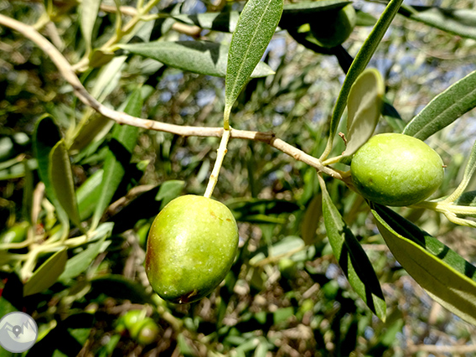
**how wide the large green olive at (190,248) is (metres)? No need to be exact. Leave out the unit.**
0.02

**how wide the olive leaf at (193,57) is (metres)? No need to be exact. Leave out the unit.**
0.01

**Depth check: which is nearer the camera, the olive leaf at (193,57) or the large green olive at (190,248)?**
large green olive

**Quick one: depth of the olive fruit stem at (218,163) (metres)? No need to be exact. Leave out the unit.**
0.10

